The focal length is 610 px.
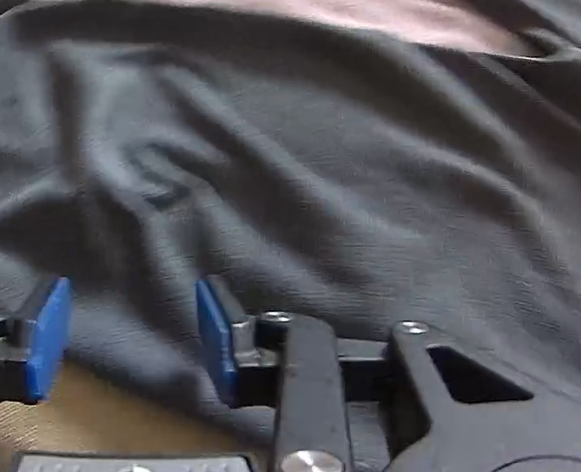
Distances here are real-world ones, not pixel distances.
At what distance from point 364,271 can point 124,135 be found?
10.0cm

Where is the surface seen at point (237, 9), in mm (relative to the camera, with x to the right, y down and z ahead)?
(-21, -98, 251)

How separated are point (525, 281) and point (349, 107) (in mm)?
95

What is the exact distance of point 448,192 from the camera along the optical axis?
0.216m

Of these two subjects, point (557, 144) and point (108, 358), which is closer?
point (108, 358)

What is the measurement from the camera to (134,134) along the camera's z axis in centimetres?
21.6

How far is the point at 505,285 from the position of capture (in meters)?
0.196

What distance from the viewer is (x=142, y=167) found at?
0.678 feet

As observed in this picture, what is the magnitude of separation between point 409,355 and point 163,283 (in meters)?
0.110

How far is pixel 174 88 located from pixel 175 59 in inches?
0.76

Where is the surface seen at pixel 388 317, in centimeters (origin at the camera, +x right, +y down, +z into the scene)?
(2.9, 2.4, 17.9)

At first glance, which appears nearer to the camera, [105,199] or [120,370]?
[120,370]

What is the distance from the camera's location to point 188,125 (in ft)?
0.733

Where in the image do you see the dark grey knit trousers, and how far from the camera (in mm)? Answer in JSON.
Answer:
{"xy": [319, 143], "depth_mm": 221}

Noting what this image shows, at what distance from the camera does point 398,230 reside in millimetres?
204

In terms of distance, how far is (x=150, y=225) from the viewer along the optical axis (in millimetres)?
191

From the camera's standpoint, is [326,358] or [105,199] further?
[105,199]

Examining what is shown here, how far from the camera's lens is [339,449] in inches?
2.67
